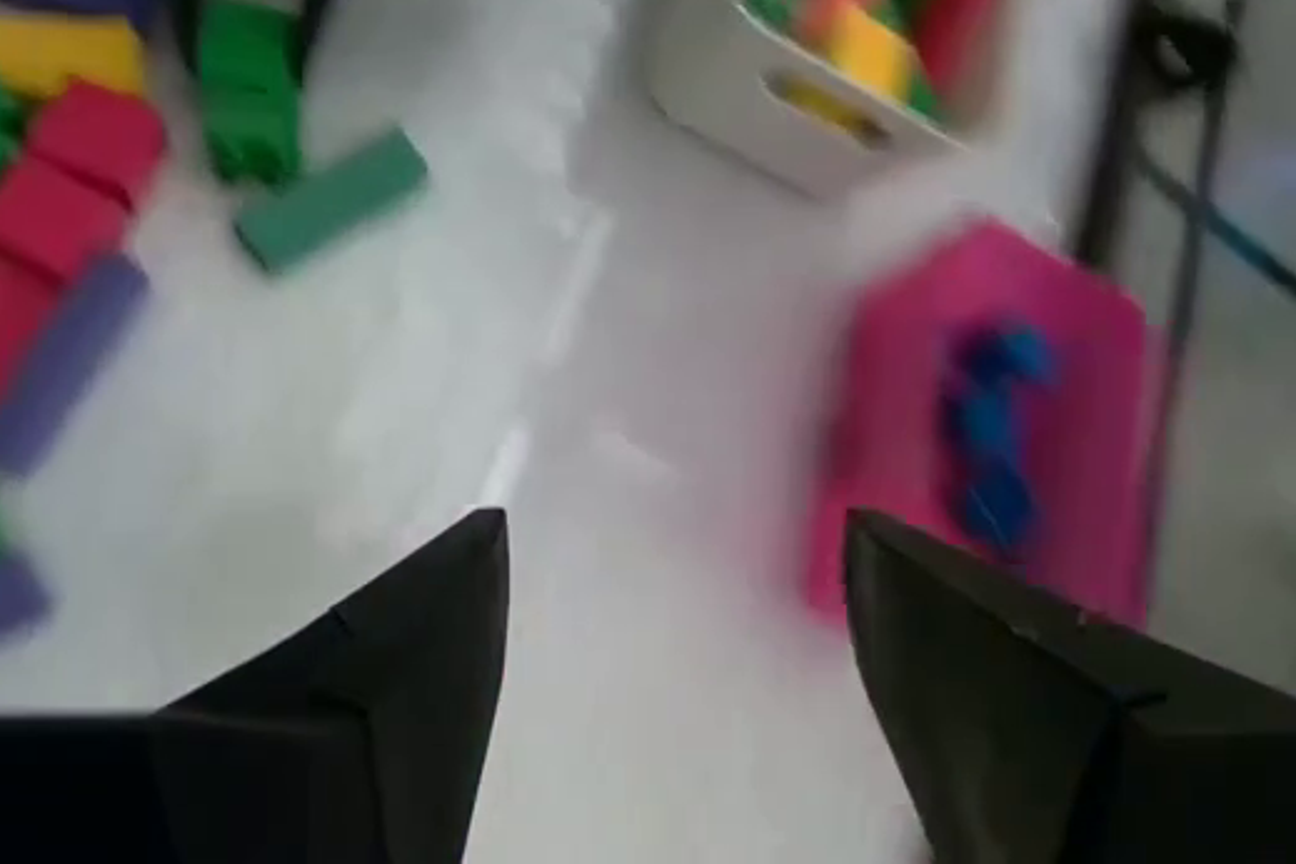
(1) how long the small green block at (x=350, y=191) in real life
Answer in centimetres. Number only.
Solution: 7.3
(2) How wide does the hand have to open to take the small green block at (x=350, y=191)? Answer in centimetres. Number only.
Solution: 2.3
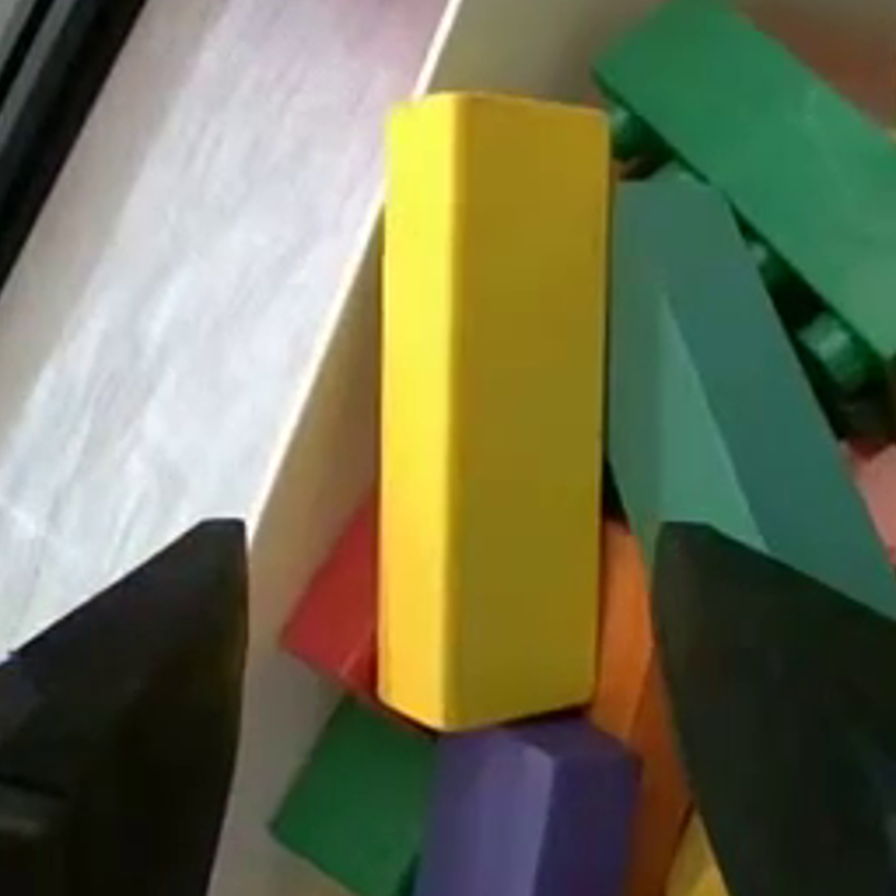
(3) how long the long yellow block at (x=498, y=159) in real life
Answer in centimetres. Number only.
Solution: 7.5
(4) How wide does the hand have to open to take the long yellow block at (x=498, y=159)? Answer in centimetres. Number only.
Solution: 2.7
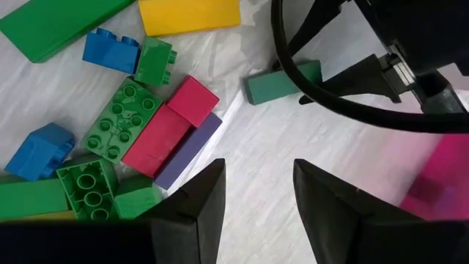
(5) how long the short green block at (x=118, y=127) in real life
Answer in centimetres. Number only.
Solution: 6.3
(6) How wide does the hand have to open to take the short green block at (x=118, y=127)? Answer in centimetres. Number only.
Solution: 3.0
